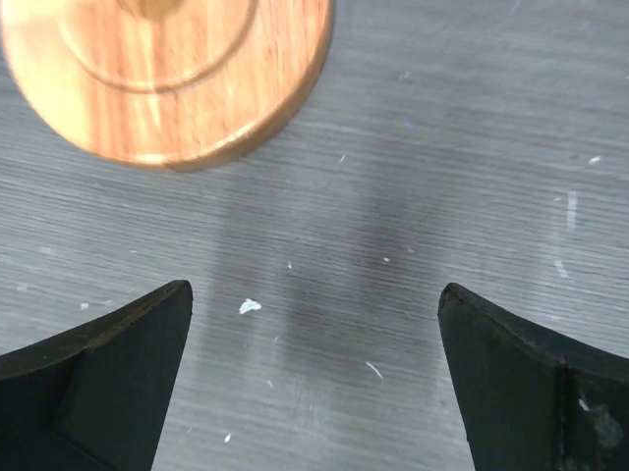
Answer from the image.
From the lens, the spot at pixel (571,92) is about 19 cm away.
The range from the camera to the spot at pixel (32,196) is 22 cm.
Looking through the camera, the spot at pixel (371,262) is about 20 cm away.
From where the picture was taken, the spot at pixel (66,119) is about 19 cm away.
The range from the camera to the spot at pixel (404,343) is 19 cm.
